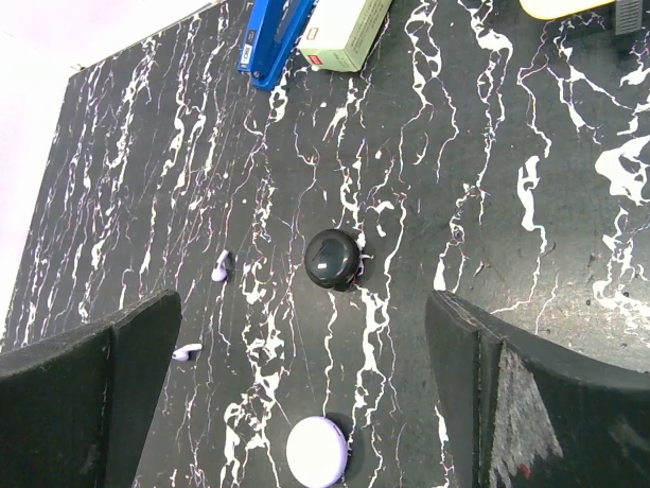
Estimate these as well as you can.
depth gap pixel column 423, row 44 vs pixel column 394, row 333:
0.048 metres.
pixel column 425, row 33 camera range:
0.360 metres.
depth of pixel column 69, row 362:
0.081 metres.
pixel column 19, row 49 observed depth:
0.761 metres.
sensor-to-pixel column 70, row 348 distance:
0.087 metres.
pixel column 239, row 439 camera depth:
0.367 metres.
